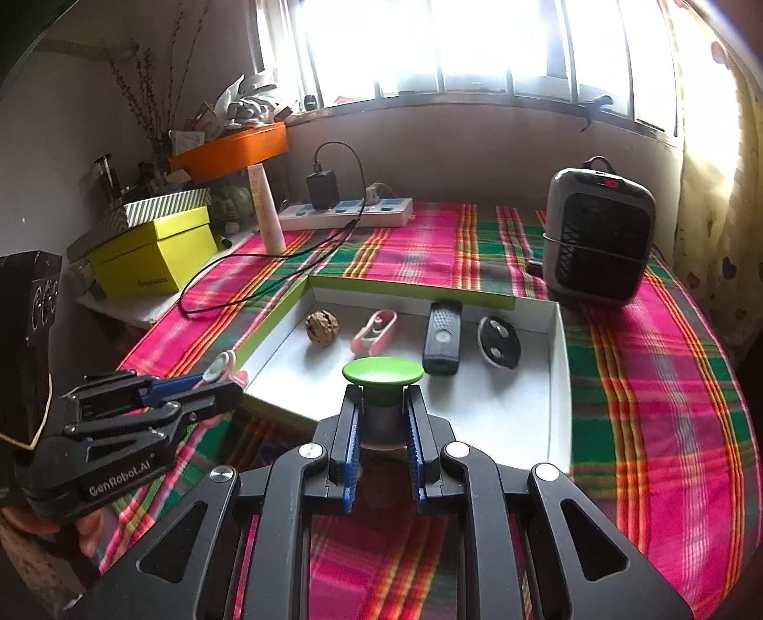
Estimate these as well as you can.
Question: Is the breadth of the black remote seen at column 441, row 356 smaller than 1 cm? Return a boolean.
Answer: False

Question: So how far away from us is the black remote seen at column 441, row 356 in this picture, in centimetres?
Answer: 20.5 cm.

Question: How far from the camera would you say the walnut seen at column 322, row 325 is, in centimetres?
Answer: 24.5 cm.

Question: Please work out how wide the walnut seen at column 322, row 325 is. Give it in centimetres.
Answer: 2.8 cm.

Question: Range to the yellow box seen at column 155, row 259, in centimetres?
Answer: 36.9 cm.

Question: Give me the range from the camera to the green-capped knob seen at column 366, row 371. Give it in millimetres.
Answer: 115 mm.

